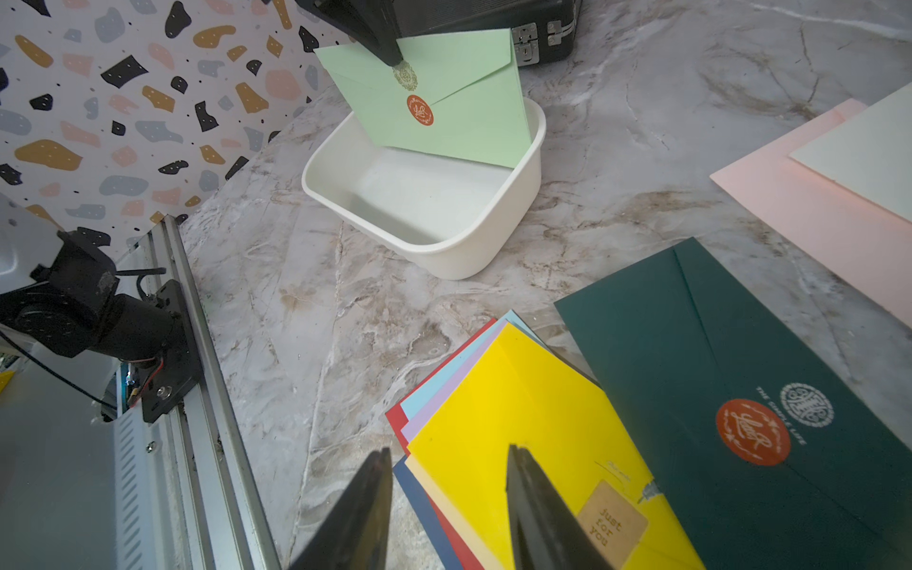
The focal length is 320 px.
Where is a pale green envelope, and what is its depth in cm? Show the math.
Position in the image: (460, 113)
Endpoints: (417, 36), (428, 153)
Size in pixels = √((428 - 417)² + (153 - 36)²) = 118 px
Actual size ≈ 9.9 cm
Depth = focal length · actual size / size in pixels = 320 · 9.9 / 118 = 26.8 cm
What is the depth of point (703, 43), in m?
0.314
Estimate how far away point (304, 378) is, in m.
0.298
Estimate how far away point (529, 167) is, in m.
0.244
